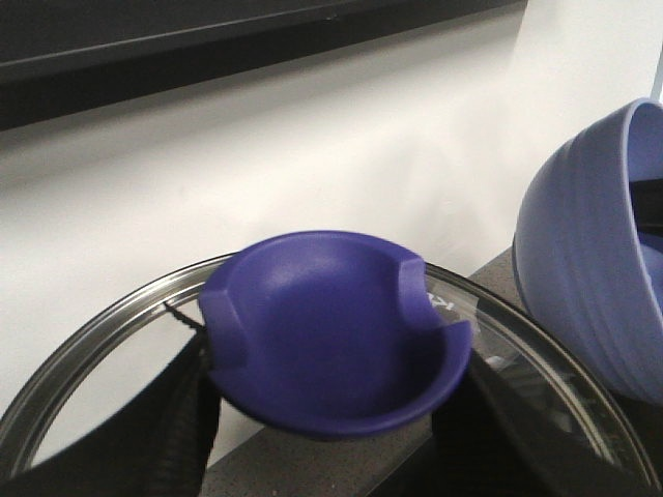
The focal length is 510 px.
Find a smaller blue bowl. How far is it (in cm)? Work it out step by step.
Location: (333, 346)
Opposite edges: (213, 353), (439, 316)
Apparent size = √((439 − 213)² + (353 − 316)²) = 229 px
True size ≈ 4.8 cm
Distance = focal length × true size / apparent size = 510 × 4.8 / 229 = 10.7 cm
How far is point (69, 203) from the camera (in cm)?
25.4
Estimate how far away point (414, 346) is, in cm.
10.6
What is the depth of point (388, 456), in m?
0.40
